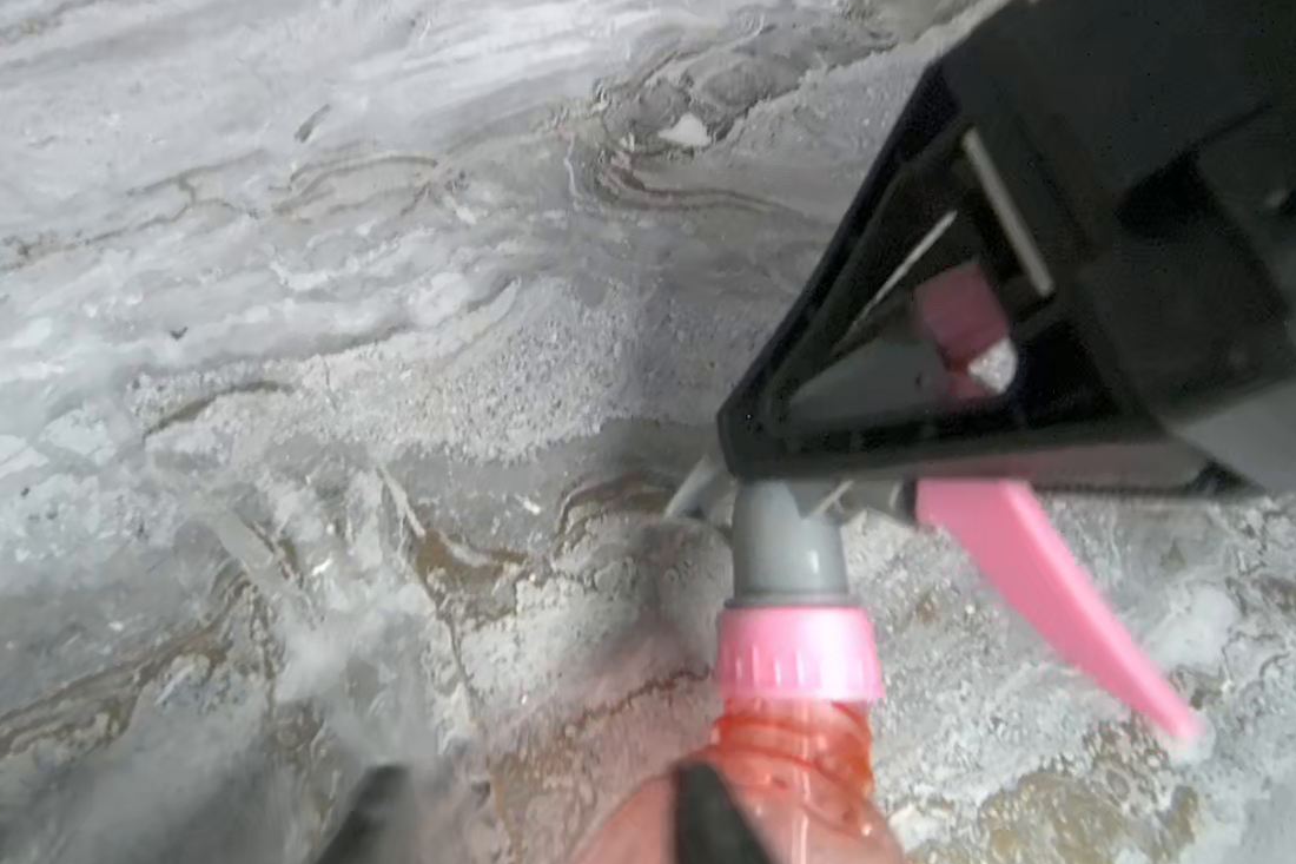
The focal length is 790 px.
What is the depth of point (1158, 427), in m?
0.104
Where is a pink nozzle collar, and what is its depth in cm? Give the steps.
Pixel: (789, 653)
Endpoints: (718, 653), (877, 654)
Span in pixels = sqrt((877 - 718)**2 + (654 - 653)**2) = 159 px
Real span ~ 3.0 cm
Depth = focal length * real span / span in pixels = 790 * 3.0 / 159 = 14.9 cm
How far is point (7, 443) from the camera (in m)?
0.204
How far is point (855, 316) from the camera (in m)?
0.150
